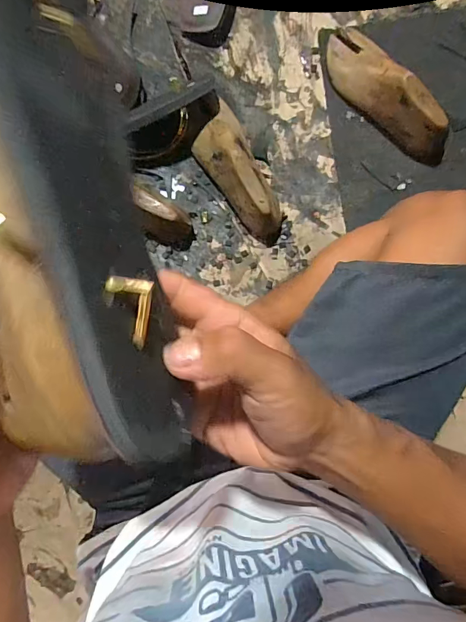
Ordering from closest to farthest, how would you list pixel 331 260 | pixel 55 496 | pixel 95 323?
1. pixel 95 323
2. pixel 331 260
3. pixel 55 496

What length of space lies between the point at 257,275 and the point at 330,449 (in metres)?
0.412

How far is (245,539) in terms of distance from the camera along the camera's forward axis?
0.295m

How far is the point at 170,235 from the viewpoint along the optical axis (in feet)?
2.050

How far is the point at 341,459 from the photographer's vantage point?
24.2 centimetres

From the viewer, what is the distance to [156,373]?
181mm

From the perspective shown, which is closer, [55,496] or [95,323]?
[95,323]

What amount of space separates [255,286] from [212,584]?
43.4 cm

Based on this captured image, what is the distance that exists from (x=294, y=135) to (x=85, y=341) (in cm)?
57.5

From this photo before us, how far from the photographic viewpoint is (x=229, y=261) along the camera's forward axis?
634 millimetres

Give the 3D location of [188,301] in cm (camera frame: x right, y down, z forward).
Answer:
(-2.6, -0.5, 23.5)

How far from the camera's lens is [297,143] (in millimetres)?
631

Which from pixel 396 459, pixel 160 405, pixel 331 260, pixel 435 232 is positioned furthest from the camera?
pixel 331 260

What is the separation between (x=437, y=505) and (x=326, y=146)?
20.61 inches

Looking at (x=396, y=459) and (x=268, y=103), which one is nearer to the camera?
(x=396, y=459)

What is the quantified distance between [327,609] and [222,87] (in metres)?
0.660

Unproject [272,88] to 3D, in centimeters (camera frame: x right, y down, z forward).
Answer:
(6.2, -34.7, 63.8)

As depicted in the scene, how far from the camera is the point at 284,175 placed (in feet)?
2.095

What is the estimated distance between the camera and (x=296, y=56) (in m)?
0.632

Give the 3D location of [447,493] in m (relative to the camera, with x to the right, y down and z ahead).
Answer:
(0.136, 0.116, 0.260)

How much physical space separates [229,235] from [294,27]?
336 millimetres

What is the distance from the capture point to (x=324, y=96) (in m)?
0.626

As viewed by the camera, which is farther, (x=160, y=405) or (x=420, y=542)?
(x=420, y=542)
